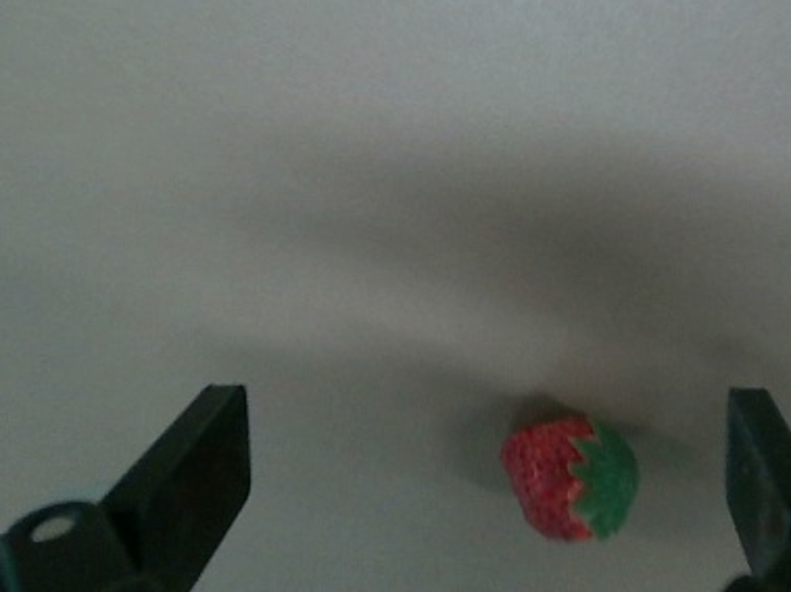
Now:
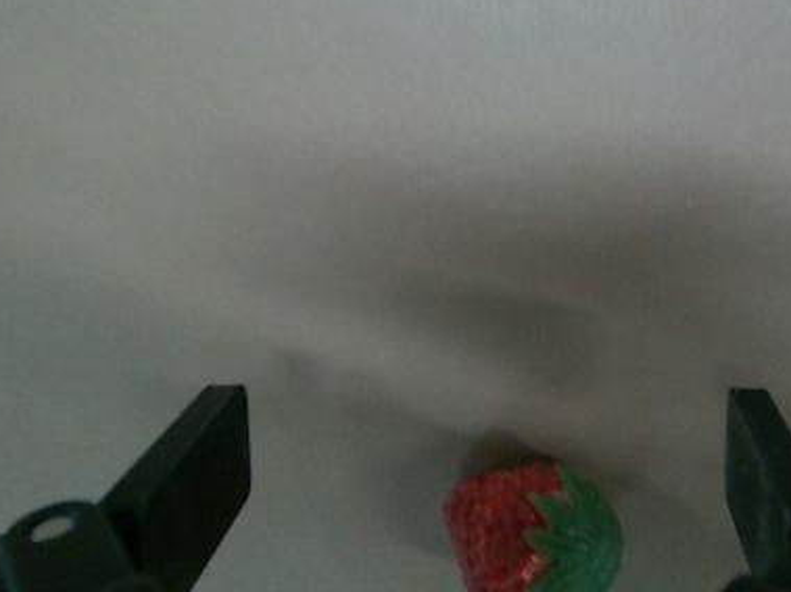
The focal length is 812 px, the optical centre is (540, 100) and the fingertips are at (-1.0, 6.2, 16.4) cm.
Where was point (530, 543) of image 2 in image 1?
[571, 473]
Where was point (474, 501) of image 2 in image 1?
[526, 445]
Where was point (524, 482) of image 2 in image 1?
[564, 430]
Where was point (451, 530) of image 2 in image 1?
[508, 469]
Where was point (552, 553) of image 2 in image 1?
[588, 480]
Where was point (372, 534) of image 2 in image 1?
[443, 477]
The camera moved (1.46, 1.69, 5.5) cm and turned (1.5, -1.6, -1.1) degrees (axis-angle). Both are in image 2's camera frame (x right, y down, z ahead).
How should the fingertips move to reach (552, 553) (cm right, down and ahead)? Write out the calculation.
In image 1: (588, 480)
Lens distortion: small
With the camera's turn undone = (588, 480) rotated by (-1.5, 1.6, 1.1) degrees = (604, 508)
Shift in x = 604 - 552 = 52 px
Pixels from centre = 604 - 540 = 64 px
Depth = (focal length · move right - pixels from centre · move ahead) / shift = (812 · 1.46 - 64 · 5.5) / 52 = (1185.52 - 352) / 52 = 833.52 / 52 = 16.0 cm
Right of the camera = (x - centre x) · depth / focal length = (552 - 540) · 16.0 / 812 = 0.2 cm
Down from the camera = (y - centre y) · depth / focal length = (553 - 100) · 16.0 / 812 = 8.9 cm
From the fingertips = (right, down, depth) - fingertips = (0.2, 8.9, 16.0) - (-1.0, 6.2, 16.4) = (1.2, 2.7, -0.4) cm
Between the fingers? no
